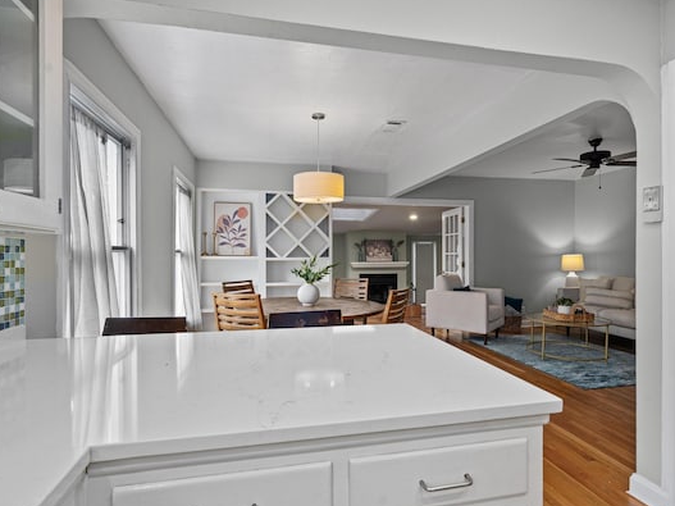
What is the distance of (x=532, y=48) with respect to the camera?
1.79m

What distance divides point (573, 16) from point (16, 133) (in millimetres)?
2145

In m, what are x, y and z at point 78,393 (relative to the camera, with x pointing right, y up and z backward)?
(-0.58, -0.32, -0.95)

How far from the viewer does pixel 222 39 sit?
2.53 metres

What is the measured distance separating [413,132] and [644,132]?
263cm

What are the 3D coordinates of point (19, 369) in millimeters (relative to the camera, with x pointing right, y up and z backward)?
(-870, -319, -1150)

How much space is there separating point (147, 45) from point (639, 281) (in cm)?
308

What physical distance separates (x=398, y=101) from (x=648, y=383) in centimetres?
266

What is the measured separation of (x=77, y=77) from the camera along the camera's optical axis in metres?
1.96

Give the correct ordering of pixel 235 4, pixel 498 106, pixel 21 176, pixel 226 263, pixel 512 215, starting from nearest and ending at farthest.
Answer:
pixel 21 176, pixel 235 4, pixel 498 106, pixel 226 263, pixel 512 215

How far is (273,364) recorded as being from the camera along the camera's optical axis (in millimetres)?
1193

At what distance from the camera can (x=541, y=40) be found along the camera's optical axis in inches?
71.1

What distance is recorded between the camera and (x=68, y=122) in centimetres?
189

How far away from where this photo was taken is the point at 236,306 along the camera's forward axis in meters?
3.07

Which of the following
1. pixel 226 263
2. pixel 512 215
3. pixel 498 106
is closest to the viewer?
pixel 498 106

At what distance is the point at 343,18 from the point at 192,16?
569 millimetres

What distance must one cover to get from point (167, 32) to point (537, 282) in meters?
6.66

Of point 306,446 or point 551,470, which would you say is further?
point 551,470

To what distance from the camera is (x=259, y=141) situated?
192 inches

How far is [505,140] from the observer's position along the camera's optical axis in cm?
333

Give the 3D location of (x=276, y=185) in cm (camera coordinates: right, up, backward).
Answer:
(-88, 97, -598)

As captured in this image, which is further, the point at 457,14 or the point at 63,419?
the point at 457,14
